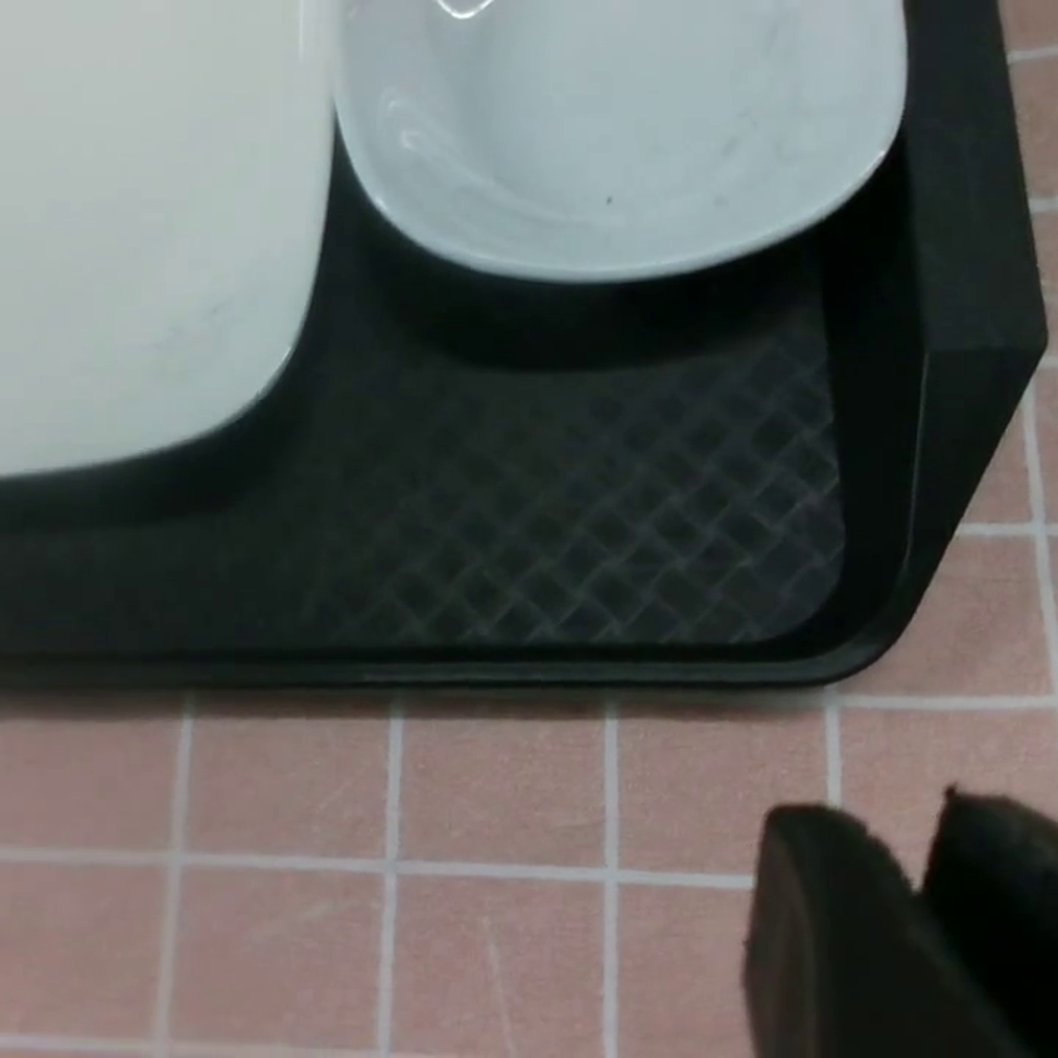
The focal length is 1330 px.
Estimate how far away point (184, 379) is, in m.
0.319
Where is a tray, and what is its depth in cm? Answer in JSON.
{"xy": [556, 482], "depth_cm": 30.2}
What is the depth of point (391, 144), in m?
0.307
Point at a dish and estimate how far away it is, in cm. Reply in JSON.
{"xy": [601, 141], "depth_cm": 32.2}
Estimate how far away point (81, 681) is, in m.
0.302
